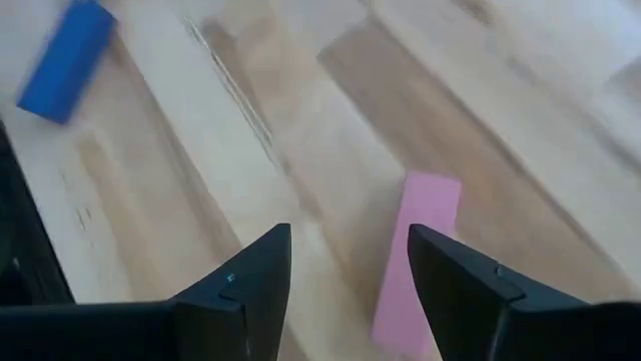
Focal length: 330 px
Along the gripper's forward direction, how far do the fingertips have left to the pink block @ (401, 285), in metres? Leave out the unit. 0.022
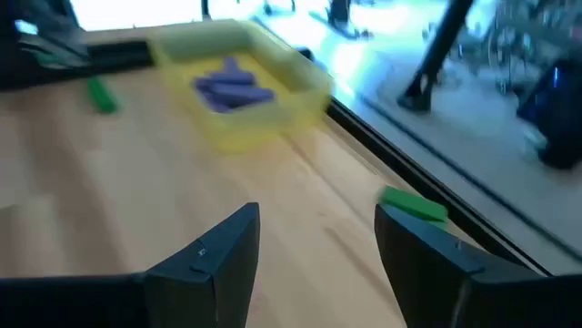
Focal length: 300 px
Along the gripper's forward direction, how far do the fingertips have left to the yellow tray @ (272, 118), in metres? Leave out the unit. 0.278
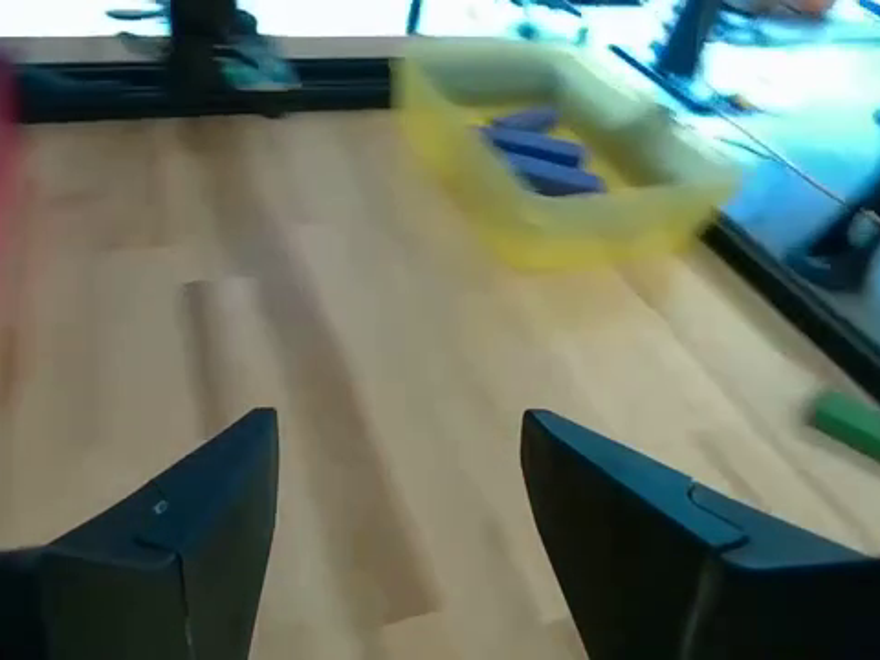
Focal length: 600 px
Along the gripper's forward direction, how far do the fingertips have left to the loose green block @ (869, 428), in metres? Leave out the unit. 0.204
